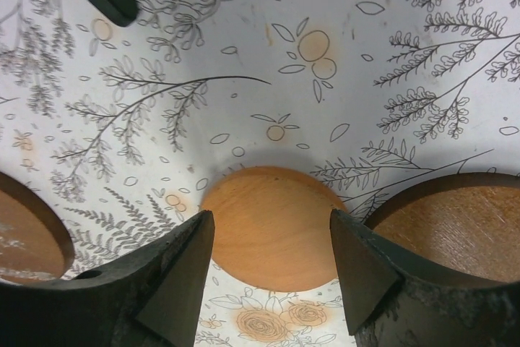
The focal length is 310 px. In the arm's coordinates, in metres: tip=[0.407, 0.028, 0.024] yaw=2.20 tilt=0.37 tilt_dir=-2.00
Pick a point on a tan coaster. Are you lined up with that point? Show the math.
Tan coaster: at (271, 205)
Going straight down, the gripper lands at: (276, 199)
Gap right in the picture ≈ -0.003 m
Gap up in the picture ≈ -0.004 m
Picture right, in the arm's axes = (cos(yaw), sin(yaw)) = (cos(2.20), sin(2.20)) = (-0.589, 0.808)
Picture up, in the arm's axes = (-sin(yaw), cos(yaw)) = (-0.808, -0.589)
Move = gap right × picture right + gap up × picture up = -0.003 × (-0.589, 0.808) + (-0.004) × (-0.808, -0.589) = (0.005, 0.000) m
Target = tip + move = (0.407, 0.028) + (0.005, 0.000) = (0.412, 0.028) m
Length of the move = √(0.005² + 0.000²) = 0.005 m
Lined up (within 0.02 m)? 0.005 < 0.02, so yes
